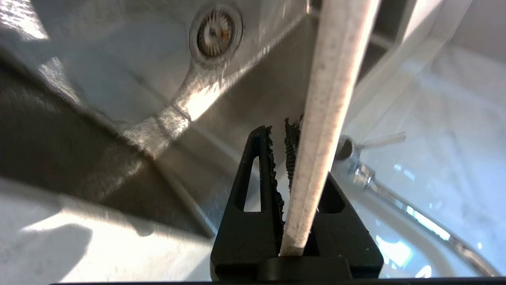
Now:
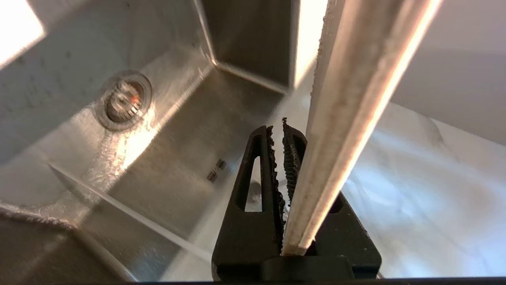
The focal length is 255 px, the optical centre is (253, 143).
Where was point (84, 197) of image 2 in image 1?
[165, 130]
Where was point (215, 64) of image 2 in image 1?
[308, 12]
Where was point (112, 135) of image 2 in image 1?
[197, 68]
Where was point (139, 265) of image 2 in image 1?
[211, 205]
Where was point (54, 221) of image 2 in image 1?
[140, 148]
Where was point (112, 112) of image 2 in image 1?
[201, 42]
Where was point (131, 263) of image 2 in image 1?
[203, 201]
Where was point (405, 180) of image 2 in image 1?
out of view
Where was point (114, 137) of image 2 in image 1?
[199, 71]
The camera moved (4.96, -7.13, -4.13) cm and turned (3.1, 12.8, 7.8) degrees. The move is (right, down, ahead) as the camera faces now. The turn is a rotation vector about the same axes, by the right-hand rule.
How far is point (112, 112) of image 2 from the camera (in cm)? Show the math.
Match in image 1: (201, 42)
Lens distortion: small
Corrected for the turn = (201, 42) rotated by (-3.1, -12.8, -7.8) degrees = (126, 63)
Shift in y = 63 − 112 = -49 px
Pixels from centre = 63 − 143 = -80 px
Depth = (focal length × move down − pixels from centre × move ahead) ÷ shift = (255 × (-7.13) − (-80) × (-4.13)) ÷ (-49) = (-1818.15 − 330.4) ÷ (-49) = -2148.55 ÷ (-49) = 43.8 cm
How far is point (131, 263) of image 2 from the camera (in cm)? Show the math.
Match in image 1: (203, 201)
Lens distortion: small
Corrected for the turn = (203, 201) rotated by (-3.1, -12.8, -7.8) degrees = (149, 231)
Shift in y = 231 − 263 = -32 px
Pixels from centre = 231 − 143 = 88 px
Depth = (focal length × move down − pixels from centre × move ahead) ÷ shift = (255 × (-7.13) − 88 × (-4.13)) ÷ (-32) = (-1818.15 − (-363.44)) ÷ (-32) = -1454.71 ÷ (-32) = 45.5 cm
